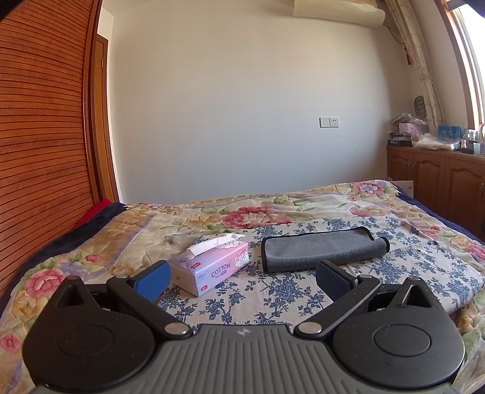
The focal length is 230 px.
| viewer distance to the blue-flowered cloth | 15.4 in |
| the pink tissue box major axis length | 6.8 in |
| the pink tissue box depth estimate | 16.1 in |
